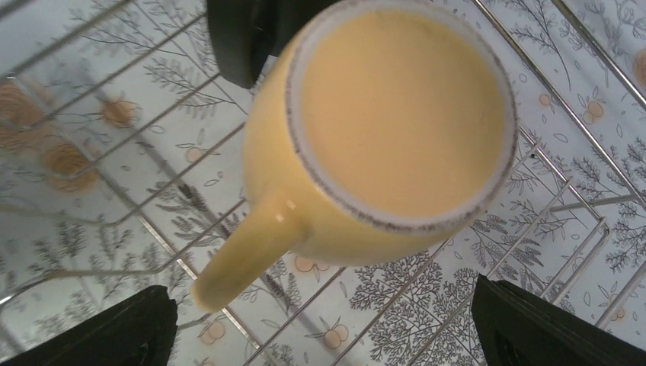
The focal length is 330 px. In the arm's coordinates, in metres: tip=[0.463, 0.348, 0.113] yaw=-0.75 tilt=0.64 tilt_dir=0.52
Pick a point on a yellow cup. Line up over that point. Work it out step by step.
Yellow cup: pixel (321, 216)
Going straight down, the gripper lands at: (297, 270)
Offset right in the image ≈ -0.008 m, ignoring height (the point only appears right of the landing spot because of the viewpoint)
Offset up in the image ≈ 0.023 m
Image right, in the arm's axes = (cos(yaw), sin(yaw)) = (cos(-0.75), sin(-0.75)) = (0.732, -0.682)
Image up, in the arm's axes = (-sin(yaw), cos(yaw)) = (0.682, 0.732)
Move = offset right × image right + offset up × image up = -0.008 × (0.732, -0.682) + 0.023 × (0.682, 0.732) = (0.010, 0.022) m
New position = tip + move = (0.463, 0.348) + (0.010, 0.022) = (0.473, 0.370) m
Length of the move = √(0.010² + 0.022²) = 0.024 m
Already lined up (within 0.02 m)? 0.024 ≥ 0.02, so no
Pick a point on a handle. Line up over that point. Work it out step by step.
Handle: pixel (272, 230)
Going straight down, the gripper lands at: (297, 270)
Offset right in the image ≈ -0.018 m
Offset up in the image ≈ 0.020 m
Image right, in the arm's axes = (cos(yaw), sin(yaw)) = (cos(-0.75), sin(-0.75)) = (0.732, -0.682)
Image up, in the arm's axes = (-sin(yaw), cos(yaw)) = (0.682, 0.732)
Move = offset right × image right + offset up × image up = -0.018 × (0.732, -0.682) + 0.020 × (0.682, 0.732) = (0.000, 0.027) m
New position = tip + move = (0.463, 0.348) + (0.000, 0.027) = (0.463, 0.375) m
Length of the move = √(0.000² + 0.027²) = 0.027 m
Already lined up (within 0.02 m)? 0.027 ≥ 0.02, so no
